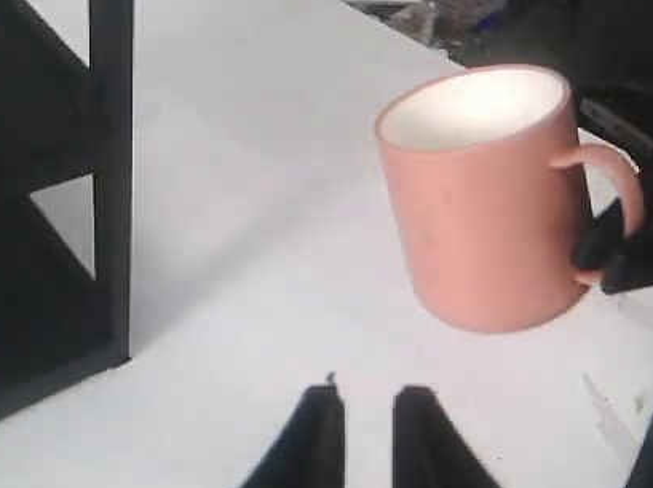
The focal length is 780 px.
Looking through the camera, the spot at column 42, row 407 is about 46.9 centimetres away.
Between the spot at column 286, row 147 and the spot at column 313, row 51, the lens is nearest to the spot at column 286, row 147.
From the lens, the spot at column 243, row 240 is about 59.9 centimetres away.
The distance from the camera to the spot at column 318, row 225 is 62.3 centimetres.
